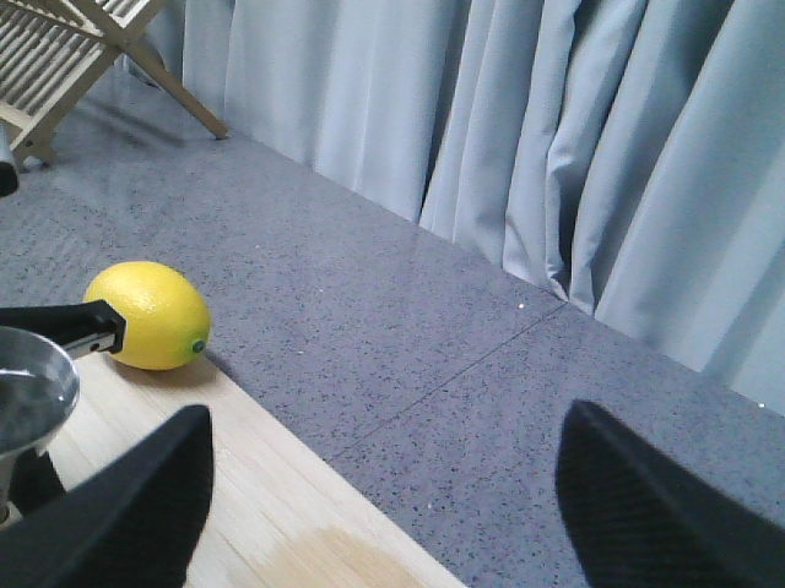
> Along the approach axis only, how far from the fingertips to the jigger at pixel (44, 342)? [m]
About 0.068 m.
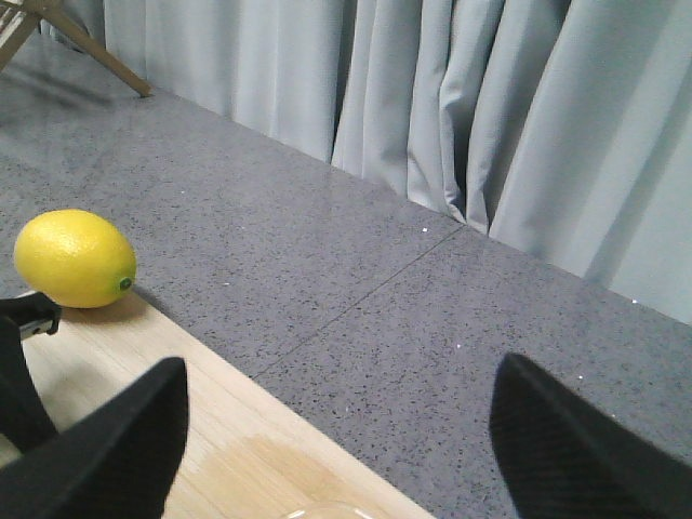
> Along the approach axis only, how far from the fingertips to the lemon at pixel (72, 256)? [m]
About 0.219 m.
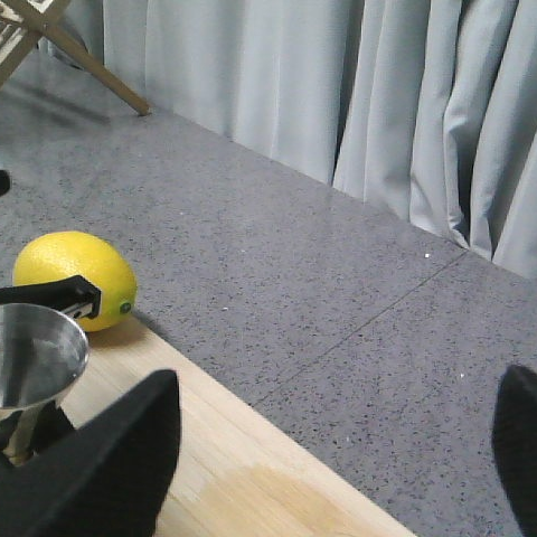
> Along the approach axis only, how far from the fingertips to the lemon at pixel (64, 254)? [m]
About 0.237 m.
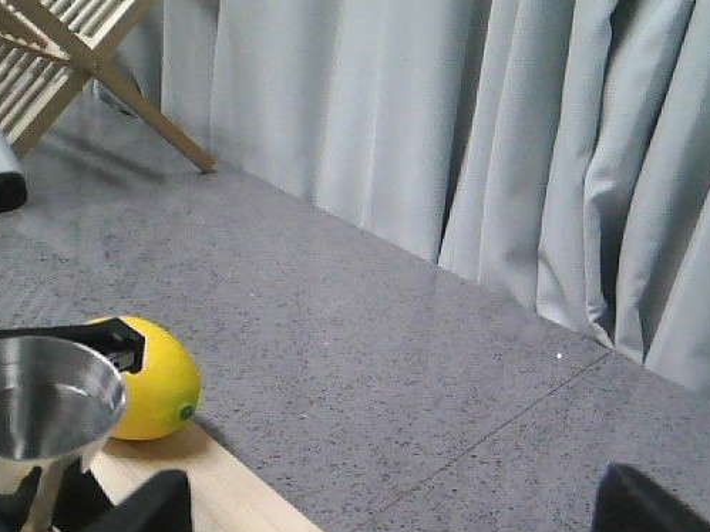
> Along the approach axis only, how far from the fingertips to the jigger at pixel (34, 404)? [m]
About 0.087 m.
